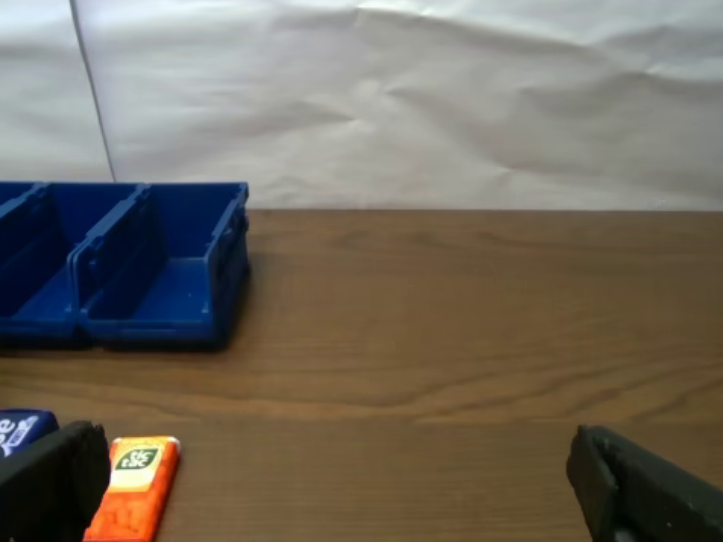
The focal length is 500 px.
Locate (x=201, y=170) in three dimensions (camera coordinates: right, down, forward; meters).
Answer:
(-0.211, -0.132, 0.646)

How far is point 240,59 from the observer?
0.582m

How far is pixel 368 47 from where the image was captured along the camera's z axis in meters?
0.585

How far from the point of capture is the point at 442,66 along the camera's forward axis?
1.972ft

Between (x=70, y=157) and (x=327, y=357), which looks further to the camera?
(x=70, y=157)

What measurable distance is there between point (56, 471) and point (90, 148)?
0.617 meters

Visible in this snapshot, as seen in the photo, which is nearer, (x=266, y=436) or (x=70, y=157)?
(x=266, y=436)

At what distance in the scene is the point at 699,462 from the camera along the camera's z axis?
320 millimetres

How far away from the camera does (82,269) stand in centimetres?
37.2

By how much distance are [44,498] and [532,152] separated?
2.222 ft

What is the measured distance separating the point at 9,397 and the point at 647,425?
44.7 cm

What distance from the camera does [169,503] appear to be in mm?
275

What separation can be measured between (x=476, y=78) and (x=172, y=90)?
36.9 cm

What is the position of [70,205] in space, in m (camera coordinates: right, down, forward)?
(-0.298, -0.067, 0.497)

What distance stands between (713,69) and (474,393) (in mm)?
555

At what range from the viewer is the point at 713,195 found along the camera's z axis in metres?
0.712

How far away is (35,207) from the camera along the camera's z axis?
1.557ft

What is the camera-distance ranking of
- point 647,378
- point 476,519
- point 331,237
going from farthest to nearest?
point 331,237, point 647,378, point 476,519

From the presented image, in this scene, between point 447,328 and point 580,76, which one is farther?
point 580,76

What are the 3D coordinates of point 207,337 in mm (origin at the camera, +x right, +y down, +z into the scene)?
(-120, 52, 382)

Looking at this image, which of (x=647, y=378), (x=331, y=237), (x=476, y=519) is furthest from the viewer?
(x=331, y=237)

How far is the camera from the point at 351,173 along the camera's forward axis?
662 millimetres

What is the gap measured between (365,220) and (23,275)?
374mm
